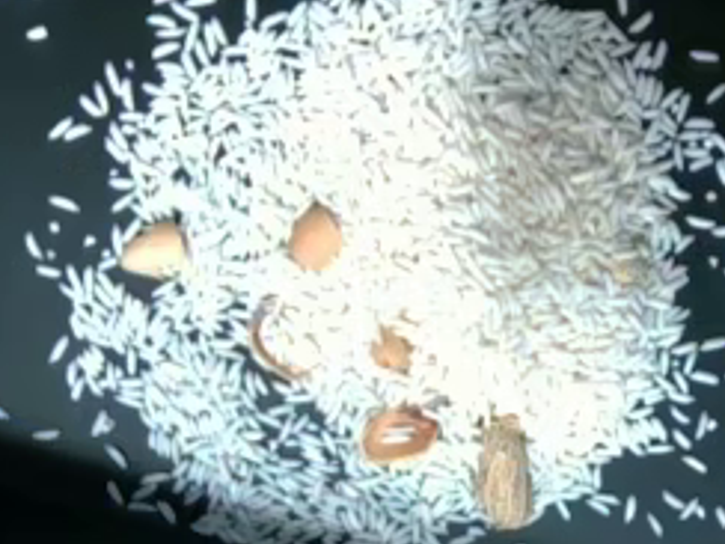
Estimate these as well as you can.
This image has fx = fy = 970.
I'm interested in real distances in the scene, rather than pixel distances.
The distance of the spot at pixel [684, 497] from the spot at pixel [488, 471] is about 4.7 cm.
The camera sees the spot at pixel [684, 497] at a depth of 21.7 cm.
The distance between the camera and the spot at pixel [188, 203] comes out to 22.7 cm.
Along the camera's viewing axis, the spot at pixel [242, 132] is 22.4 cm out.
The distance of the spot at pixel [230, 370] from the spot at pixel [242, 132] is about 5.4 cm.
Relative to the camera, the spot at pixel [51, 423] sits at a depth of 23.6 cm.
